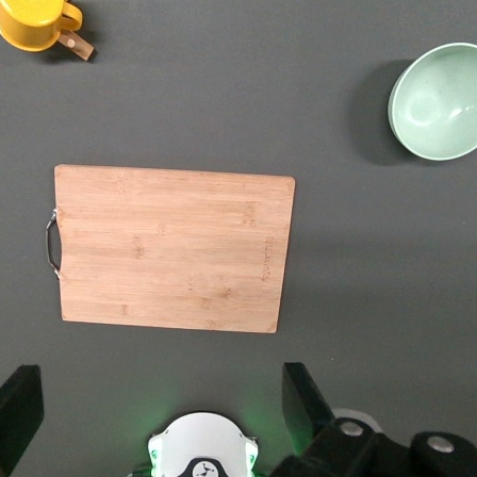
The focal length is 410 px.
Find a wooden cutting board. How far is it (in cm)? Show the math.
Location: (168, 248)
Opposite edges: (61, 243), (286, 255)
Span in the image = √((286 - 61)² + (255 - 243)²) = 225 px
Real span ≈ 32.4 cm
Distance = focal length × real span / span in the image = 410 × 32.4 / 225 = 59.0 cm
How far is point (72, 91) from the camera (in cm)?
54.8
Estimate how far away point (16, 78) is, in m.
0.545
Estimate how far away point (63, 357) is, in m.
0.665
